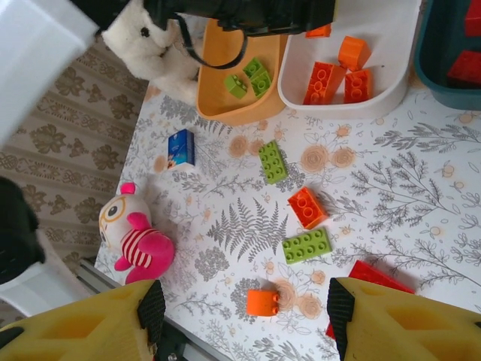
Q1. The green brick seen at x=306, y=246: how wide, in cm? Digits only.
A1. 3.1

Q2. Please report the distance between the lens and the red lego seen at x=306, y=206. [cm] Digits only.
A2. 38.7

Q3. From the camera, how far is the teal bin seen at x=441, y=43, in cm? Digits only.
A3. 33.8

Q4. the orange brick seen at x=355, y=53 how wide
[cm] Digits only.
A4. 3.9

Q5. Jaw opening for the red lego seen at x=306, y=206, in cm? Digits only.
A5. 3.5

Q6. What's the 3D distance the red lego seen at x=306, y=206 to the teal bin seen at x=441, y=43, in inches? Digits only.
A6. 9.8

